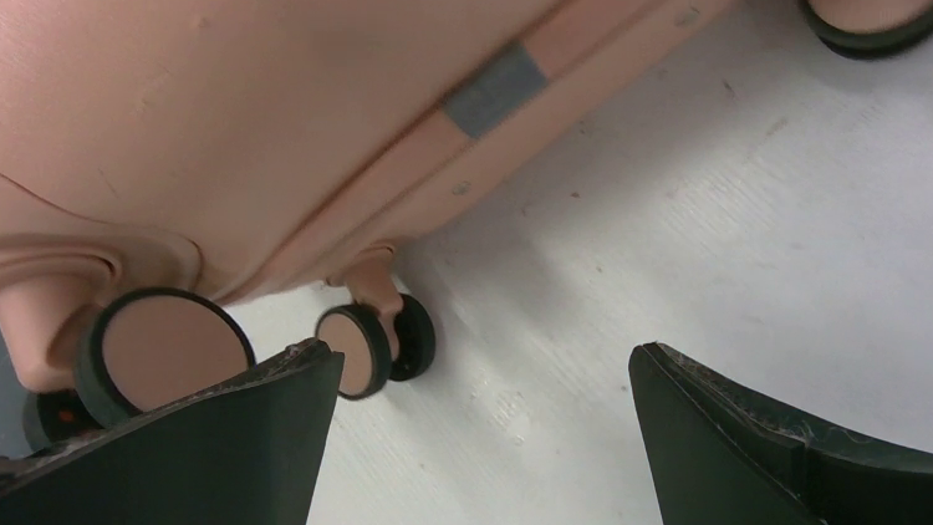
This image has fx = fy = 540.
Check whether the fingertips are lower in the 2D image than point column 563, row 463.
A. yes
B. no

B

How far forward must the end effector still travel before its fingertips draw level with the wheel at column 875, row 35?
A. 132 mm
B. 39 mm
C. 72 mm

A

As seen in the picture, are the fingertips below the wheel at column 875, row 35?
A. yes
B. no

A

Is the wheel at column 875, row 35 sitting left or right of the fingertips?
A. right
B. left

A

